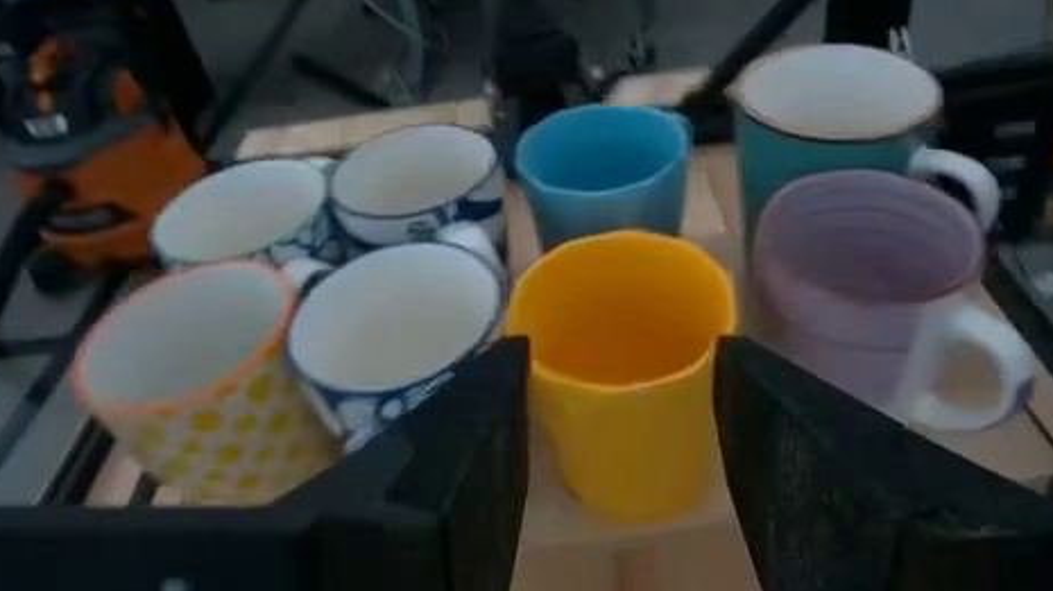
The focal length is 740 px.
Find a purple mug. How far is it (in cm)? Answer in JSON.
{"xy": [868, 257], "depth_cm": 29.5}
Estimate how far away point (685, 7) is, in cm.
352.7
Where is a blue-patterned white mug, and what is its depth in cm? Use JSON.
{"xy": [250, 216], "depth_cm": 36.3}
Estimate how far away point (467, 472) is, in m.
0.065
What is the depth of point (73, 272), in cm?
246.6
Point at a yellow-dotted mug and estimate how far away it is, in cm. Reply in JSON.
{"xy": [184, 381], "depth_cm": 29.2}
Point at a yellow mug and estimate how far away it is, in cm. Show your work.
Pixel: (621, 309)
Edges: (592, 510), (633, 233)
Size in the image = sqrt((633 - 592)**2 + (510 - 233)**2) = 280 px
Actual size ~ 12.5 cm
Depth = focal length * actual size / size in the image = 740 * 12.5 / 280 = 33.0 cm
